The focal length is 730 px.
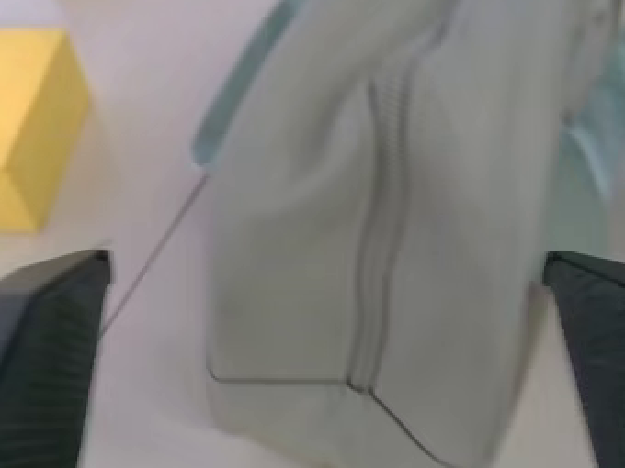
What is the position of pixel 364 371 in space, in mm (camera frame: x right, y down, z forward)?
(14, 38, 202)

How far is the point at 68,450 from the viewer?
0.080m

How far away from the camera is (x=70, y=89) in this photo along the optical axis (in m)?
0.374

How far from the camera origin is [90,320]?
9.3 cm

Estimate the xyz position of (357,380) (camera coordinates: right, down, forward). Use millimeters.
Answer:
(12, 41, 205)

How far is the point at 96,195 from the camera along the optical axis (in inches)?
14.16

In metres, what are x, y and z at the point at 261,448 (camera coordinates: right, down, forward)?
(-0.019, 0.081, 0.272)

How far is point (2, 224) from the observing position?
0.340 metres

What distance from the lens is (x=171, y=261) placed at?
1.091 feet

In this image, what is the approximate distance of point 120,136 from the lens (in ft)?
1.261

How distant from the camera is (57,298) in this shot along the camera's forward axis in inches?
3.16

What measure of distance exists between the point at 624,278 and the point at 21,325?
0.069 m

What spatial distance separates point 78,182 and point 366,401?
0.725 ft

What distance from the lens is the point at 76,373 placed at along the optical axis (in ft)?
0.278
